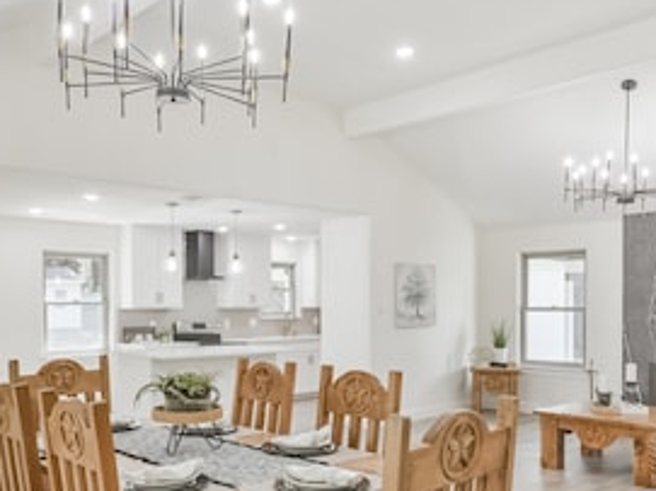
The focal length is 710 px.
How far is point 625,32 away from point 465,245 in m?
3.97

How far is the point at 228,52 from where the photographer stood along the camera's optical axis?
5634mm

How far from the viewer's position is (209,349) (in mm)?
7474

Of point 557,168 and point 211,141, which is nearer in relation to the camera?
point 211,141

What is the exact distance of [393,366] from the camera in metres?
7.60

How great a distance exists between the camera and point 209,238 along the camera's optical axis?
29.6 ft

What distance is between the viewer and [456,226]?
28.5 feet

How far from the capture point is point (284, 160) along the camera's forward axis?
661 cm

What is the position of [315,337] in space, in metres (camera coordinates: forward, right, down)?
(10.26, -0.20, 1.37)

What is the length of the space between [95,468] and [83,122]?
368 cm

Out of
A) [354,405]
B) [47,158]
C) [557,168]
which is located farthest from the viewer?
[557,168]

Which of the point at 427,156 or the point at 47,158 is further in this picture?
the point at 427,156

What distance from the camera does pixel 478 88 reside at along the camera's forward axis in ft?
20.2

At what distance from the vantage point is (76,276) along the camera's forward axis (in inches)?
317

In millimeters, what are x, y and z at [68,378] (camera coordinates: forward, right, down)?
(3543, -1347, 695)

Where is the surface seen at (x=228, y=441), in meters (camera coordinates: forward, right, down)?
(3.03, -0.44, 0.87)

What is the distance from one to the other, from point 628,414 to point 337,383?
3489mm

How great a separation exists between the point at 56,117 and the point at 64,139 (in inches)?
6.1

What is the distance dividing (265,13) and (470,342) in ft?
17.8

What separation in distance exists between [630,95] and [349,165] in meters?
2.56

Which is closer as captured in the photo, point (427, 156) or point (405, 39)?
point (405, 39)

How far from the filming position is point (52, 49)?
466 centimetres

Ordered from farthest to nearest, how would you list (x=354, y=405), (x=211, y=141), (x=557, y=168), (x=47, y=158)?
(x=557, y=168), (x=211, y=141), (x=47, y=158), (x=354, y=405)
